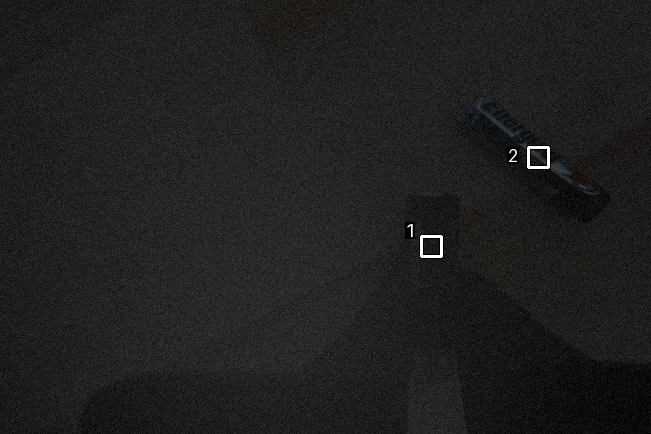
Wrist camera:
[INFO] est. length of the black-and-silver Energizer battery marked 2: 42 mm
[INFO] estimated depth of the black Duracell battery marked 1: 96 mm
